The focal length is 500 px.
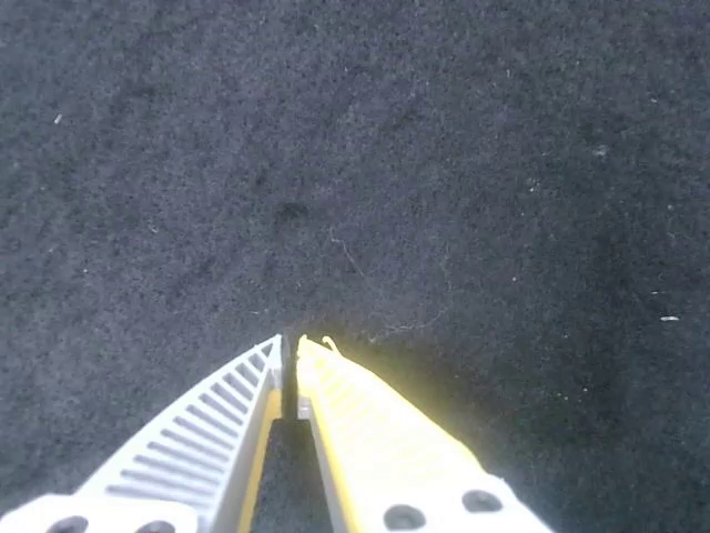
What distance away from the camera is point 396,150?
5.89 inches

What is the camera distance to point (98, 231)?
0.494 ft

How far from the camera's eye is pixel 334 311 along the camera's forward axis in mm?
146

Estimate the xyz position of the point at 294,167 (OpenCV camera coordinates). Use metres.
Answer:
(-0.014, -0.028, 0.150)

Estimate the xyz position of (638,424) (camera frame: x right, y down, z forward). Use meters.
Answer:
(0.083, 0.046, 0.141)

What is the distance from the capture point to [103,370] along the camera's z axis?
0.147 meters

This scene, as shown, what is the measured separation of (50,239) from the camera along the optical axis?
0.150m

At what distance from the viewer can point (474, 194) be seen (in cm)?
14.7

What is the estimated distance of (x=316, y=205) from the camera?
0.149m

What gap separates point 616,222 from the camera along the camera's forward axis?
0.480 ft

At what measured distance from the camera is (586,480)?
140mm

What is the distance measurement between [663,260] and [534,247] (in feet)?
0.122

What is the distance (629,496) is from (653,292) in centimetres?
5.7

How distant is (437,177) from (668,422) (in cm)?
9.4

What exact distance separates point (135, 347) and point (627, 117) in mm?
159

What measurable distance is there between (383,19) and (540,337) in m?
0.105

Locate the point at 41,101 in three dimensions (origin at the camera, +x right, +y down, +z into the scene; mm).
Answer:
(-91, -48, 153)
